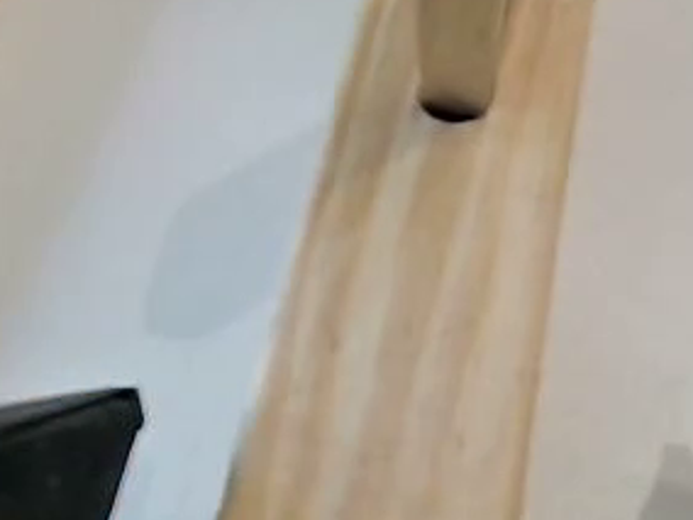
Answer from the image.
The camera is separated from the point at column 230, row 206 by 139 mm.
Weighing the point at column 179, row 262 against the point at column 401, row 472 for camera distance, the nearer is the point at column 401, row 472.
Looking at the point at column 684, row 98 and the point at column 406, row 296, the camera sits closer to the point at column 406, row 296.
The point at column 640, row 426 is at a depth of 106 mm.
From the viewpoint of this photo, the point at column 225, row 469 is 114 mm away.
